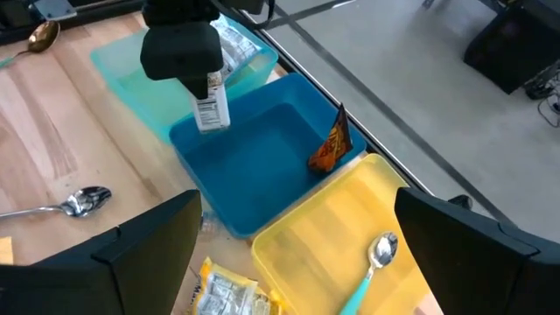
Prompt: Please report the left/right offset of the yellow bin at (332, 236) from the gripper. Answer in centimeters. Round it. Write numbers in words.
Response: seven centimetres to the right

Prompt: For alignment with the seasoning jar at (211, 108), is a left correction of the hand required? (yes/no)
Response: yes

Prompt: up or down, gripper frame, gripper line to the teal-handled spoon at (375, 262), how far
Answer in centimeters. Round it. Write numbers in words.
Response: twenty-four centimetres down

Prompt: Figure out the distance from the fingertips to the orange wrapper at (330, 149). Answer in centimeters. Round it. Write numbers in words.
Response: thirty-three centimetres

